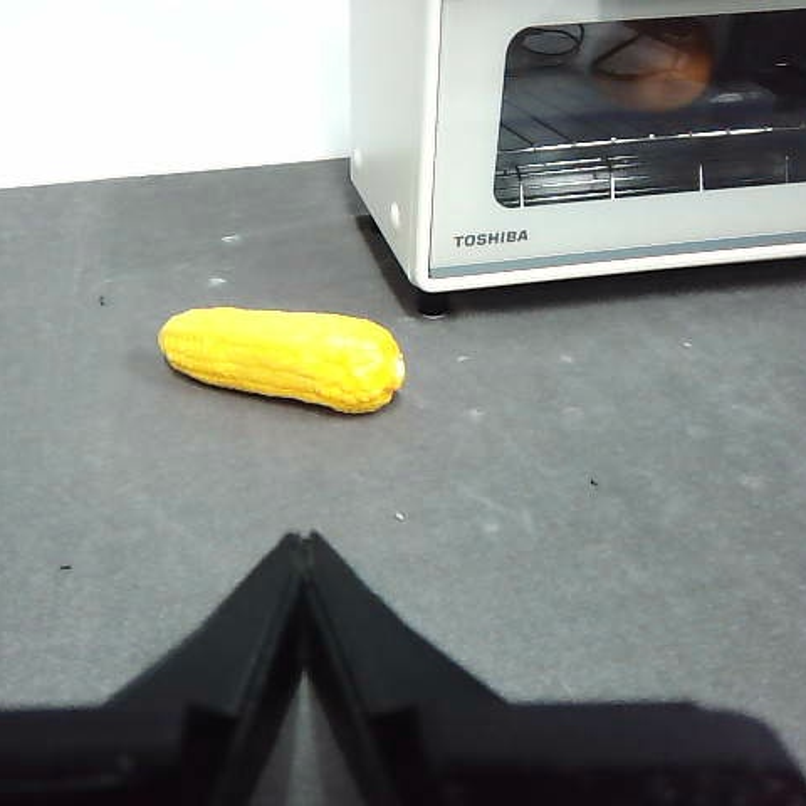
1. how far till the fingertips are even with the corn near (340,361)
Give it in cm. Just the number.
23.0
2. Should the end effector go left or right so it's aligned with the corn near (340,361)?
right
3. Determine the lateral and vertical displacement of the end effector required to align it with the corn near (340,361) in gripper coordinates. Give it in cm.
right 1.7 and down 3.4
